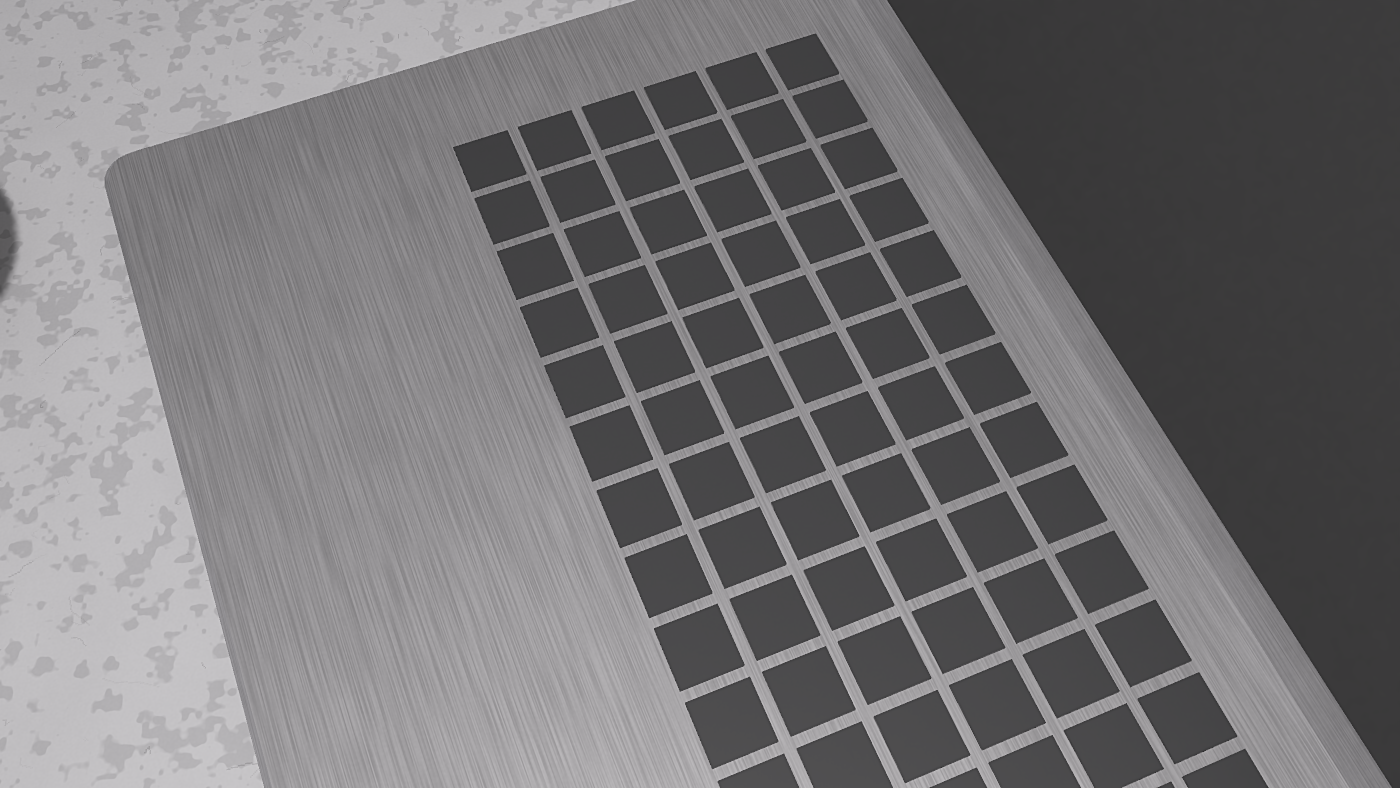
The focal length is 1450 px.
I'd like to know the distance between the laptop @ 804,399 and the spot at 1257,3. Report lengths in cm. Tell me briefly.
About 13.8 centimetres, straight-line.

Determine the distance from the spot at 977,251 to the spot at 1355,637. Report lengths in cm. Answer in a sentence.
That's roughly 13.5 centimetres.

Please report the distance between the lens and the laptop @ 804,399. Report lengths in cm. Tell me briefly.
36.4 centimetres or so.

